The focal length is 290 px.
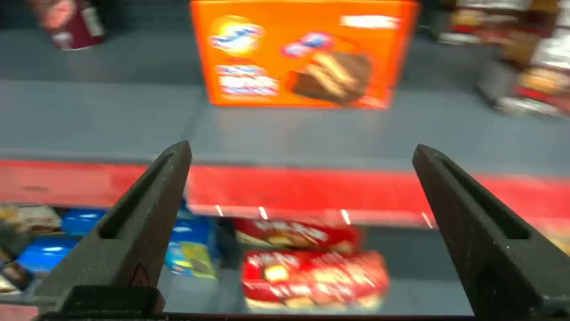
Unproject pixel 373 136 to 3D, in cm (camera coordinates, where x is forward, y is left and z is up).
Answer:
(24.8, -7.5, 1.9)

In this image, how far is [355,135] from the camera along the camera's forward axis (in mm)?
248

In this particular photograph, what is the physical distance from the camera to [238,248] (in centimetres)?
55.7

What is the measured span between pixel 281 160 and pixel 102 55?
0.284 meters

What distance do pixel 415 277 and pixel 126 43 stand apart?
570 millimetres

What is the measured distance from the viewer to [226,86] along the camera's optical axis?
259 mm

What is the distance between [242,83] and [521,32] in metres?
0.246

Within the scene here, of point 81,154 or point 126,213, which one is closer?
point 126,213

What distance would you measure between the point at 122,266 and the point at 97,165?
0.209 metres

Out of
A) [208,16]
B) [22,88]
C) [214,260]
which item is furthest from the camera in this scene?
[214,260]

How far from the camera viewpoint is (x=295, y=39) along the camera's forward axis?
230 millimetres

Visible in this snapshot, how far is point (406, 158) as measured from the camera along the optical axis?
0.757ft

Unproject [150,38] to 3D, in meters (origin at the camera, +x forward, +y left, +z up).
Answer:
(0.380, 0.178, 0.159)

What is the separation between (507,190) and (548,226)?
0.168 feet

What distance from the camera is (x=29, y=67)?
0.333m

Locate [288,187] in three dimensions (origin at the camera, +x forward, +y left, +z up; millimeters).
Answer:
(232, -2, -22)

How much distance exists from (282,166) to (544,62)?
0.754 ft

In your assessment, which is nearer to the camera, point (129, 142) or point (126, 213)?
point (126, 213)

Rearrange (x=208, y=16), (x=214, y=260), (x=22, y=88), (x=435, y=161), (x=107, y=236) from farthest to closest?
(x=214, y=260)
(x=22, y=88)
(x=208, y=16)
(x=435, y=161)
(x=107, y=236)

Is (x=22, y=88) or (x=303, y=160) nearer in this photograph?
(x=303, y=160)

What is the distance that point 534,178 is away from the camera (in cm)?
22.0

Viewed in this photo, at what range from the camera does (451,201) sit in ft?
0.313

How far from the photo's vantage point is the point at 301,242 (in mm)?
505
